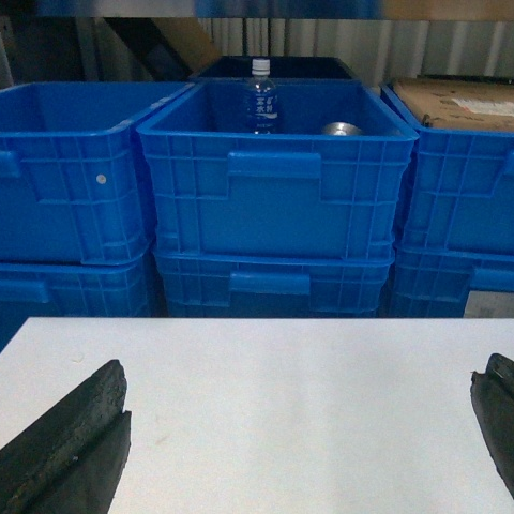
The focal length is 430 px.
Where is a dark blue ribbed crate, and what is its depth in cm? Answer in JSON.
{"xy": [507, 193], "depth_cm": 52.3}
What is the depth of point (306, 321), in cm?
52.1
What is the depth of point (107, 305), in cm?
54.1
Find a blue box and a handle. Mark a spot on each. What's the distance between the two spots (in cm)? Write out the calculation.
Blue box: pixel (295, 193), depth ~ 50.0 cm
Handle: pixel (275, 165), depth ~ 46.9 cm
Gap across the image ~ 3.4 cm
Depth gap = 50.0 - 46.9 = 3.1 cm
Total distance = sqrt(gap across the image**2 + depth gap**2) = sqrt(3.4**2 + 3.1**2) = 4.6 cm
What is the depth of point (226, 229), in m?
0.532
